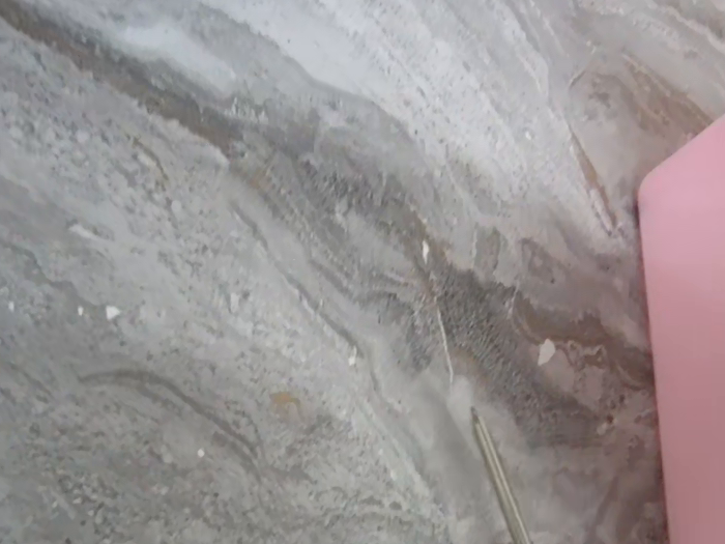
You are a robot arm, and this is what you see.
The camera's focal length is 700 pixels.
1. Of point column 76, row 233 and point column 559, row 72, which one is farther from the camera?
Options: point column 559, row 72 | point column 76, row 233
point column 559, row 72
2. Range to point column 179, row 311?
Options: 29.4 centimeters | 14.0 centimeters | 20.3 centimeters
20.3 centimeters
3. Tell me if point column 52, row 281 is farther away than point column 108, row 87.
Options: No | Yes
No
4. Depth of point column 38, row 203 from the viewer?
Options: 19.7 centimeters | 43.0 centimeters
19.7 centimeters
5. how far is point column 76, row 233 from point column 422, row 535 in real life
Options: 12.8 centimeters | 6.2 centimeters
12.8 centimeters
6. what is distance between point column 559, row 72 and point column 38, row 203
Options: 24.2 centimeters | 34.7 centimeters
24.2 centimeters
